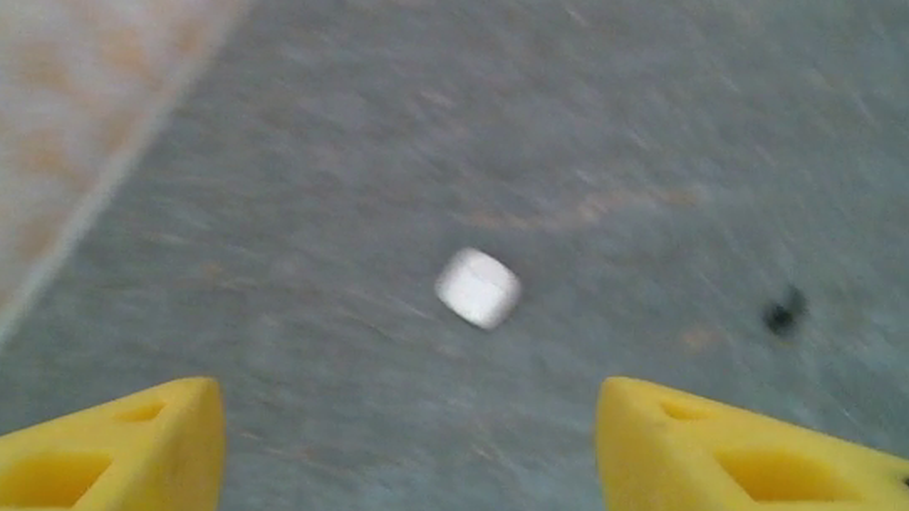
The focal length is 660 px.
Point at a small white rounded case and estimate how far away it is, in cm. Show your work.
Position in the image: (477, 287)
Opposite edges: (458, 315), (498, 262)
Size in pixels = sqrt((498 - 458)^2 + (315 - 262)^2) = 66 px
True size ≈ 4.6 cm
Depth = focal length * true size / size in pixels = 660 * 4.6 / 66 = 46.0 cm
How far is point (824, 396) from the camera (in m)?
0.37
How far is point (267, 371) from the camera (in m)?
0.49
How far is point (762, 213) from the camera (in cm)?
43.0
